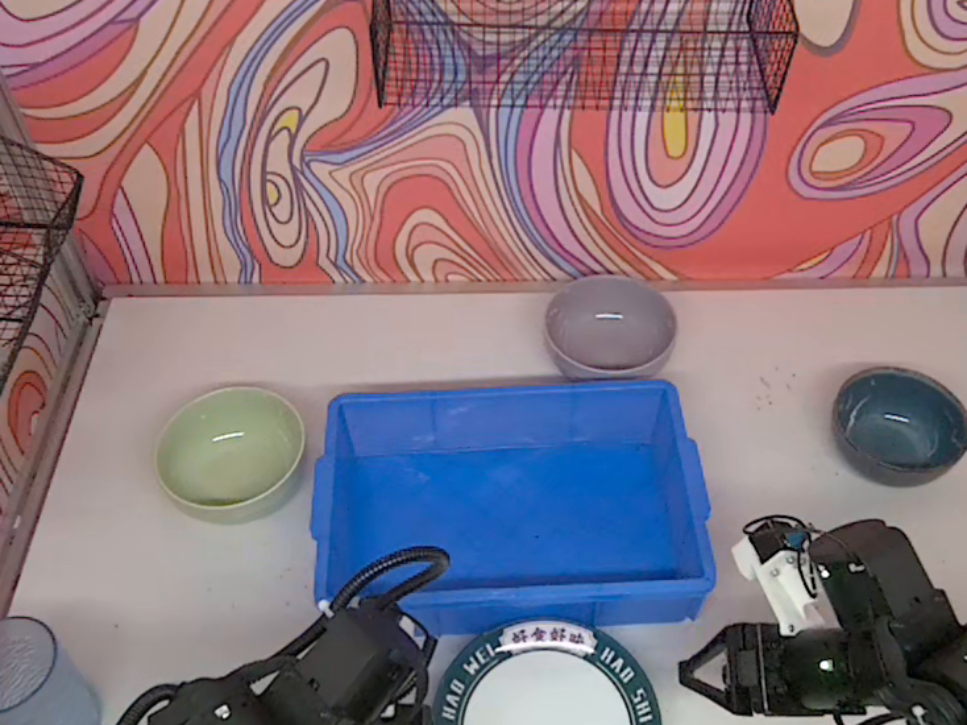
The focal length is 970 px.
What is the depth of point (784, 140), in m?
1.138
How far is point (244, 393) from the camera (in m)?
1.035
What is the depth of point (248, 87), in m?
1.070
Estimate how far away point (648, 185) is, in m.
1.178
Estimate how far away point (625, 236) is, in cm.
123.7
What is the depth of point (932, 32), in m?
1.039
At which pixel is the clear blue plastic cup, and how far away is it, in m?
(50, 700), 0.756 m
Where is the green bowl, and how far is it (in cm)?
(224, 454), 105.3 cm
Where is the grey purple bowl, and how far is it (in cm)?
(610, 324), 115.7 cm
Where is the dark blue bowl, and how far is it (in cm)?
(899, 427), 109.0 cm
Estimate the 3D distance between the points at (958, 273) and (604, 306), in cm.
50.9
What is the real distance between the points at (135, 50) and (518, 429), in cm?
57.3
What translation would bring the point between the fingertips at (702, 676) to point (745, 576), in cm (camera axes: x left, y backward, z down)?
-2.7, 3.2, -9.0
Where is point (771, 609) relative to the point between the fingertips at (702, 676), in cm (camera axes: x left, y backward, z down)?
-3.8, 7.0, -7.3
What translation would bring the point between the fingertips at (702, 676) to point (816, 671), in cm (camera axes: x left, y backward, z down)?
-5.9, 11.2, -3.8
